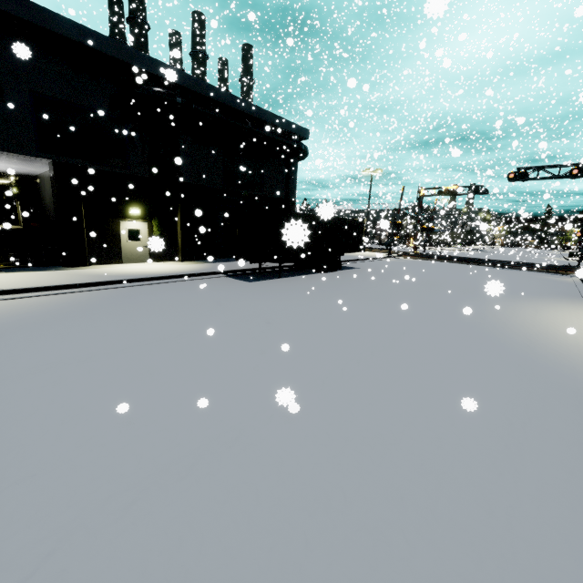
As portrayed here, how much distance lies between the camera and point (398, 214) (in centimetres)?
3231

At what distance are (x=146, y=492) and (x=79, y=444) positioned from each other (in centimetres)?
126

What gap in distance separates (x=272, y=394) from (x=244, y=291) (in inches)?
309

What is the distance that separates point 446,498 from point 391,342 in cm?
449

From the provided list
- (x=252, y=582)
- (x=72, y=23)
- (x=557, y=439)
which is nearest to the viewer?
(x=252, y=582)

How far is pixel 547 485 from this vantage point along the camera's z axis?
330cm

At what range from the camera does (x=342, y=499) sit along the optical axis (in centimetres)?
300

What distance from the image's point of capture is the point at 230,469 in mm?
3297

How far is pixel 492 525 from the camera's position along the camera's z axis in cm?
281

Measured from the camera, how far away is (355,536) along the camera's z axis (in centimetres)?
265

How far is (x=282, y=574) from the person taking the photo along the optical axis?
2.32 metres

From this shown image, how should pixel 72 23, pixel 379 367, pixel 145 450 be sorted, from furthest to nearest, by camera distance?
pixel 72 23, pixel 379 367, pixel 145 450

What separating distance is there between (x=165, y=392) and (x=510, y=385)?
6.26m

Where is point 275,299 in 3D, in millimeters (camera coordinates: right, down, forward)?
(-620, 301, 11328)

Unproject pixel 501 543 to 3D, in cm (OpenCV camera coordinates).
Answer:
(191, 229, 265)

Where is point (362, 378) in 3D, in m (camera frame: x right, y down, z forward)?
(1.33, 1.64, 5.50)

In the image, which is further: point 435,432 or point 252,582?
point 435,432

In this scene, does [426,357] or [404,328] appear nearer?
[426,357]

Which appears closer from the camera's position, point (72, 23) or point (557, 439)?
point (557, 439)

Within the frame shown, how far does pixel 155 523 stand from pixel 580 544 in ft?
12.7

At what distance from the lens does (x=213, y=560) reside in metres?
2.39

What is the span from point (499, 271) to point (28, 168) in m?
34.6

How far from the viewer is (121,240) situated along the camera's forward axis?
53.8ft
